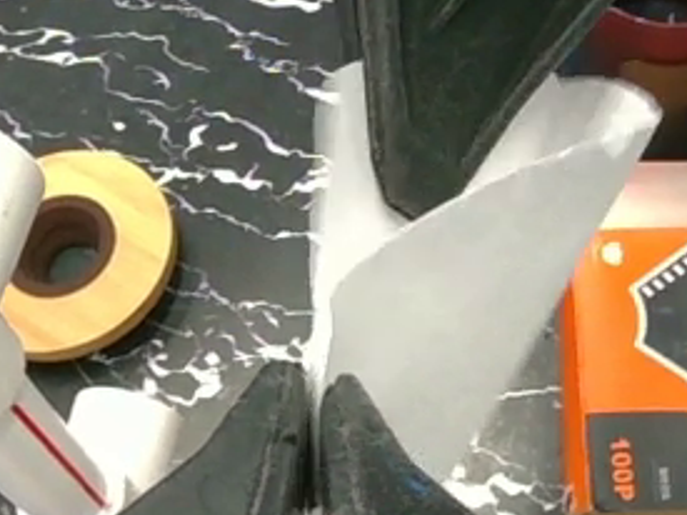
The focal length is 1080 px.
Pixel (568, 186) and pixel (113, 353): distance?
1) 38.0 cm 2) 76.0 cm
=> 1
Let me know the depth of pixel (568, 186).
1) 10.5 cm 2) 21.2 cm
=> 2
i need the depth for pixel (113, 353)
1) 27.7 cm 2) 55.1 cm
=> 2
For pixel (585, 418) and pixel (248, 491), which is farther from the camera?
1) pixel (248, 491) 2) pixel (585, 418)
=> 2
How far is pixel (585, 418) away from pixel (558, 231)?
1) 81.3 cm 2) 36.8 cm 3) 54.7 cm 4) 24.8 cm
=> 4
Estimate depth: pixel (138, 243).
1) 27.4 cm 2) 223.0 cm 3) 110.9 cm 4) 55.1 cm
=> 4
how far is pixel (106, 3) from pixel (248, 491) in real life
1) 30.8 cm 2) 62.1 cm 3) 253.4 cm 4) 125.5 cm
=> 2
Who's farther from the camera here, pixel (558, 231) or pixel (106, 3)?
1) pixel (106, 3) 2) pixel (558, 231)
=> 1
